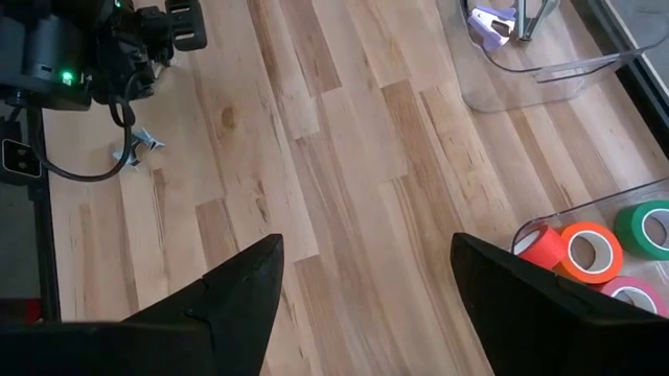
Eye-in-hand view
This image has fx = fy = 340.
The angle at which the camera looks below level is 75 degrees.
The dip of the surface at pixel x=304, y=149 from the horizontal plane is 0 degrees.
